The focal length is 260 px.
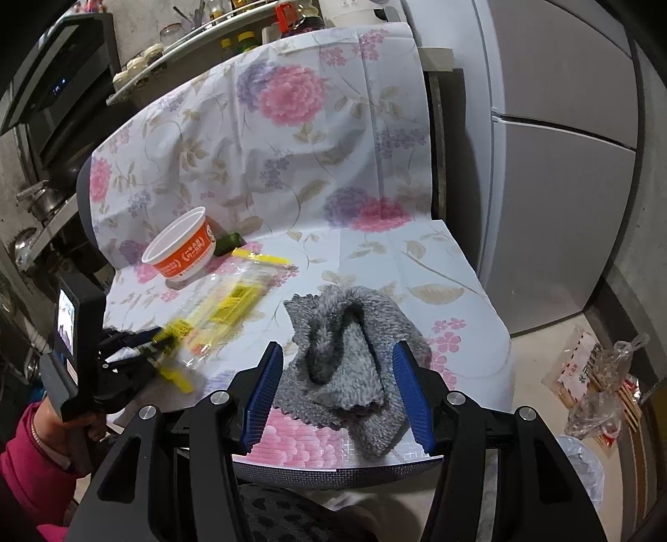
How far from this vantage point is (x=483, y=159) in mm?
395

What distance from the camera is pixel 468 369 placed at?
0.18m

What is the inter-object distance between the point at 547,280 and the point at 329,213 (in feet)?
1.85

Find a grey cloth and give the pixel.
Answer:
[342,346]

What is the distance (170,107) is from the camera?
12.48 inches

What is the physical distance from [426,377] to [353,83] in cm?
39.5

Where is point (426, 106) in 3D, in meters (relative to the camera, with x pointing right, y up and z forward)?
(0.133, 0.262, 0.296)

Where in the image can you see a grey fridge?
(563,167)

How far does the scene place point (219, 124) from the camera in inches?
13.35

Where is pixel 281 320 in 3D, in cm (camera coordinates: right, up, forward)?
(-6.0, -4.0, 27.5)

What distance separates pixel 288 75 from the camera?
0.995 ft

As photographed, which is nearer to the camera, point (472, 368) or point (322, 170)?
point (472, 368)

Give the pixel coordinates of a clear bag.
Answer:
(580,459)

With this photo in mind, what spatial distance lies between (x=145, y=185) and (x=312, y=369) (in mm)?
474

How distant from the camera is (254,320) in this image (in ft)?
0.93

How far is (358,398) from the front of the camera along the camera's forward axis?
0.16 metres

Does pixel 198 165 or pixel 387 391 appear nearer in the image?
pixel 387 391

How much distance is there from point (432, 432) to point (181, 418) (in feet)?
0.26

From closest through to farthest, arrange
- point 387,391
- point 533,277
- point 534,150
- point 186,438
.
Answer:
point 186,438, point 387,391, point 534,150, point 533,277

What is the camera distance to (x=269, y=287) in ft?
1.07

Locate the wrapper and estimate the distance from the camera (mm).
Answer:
[234,304], 308 mm
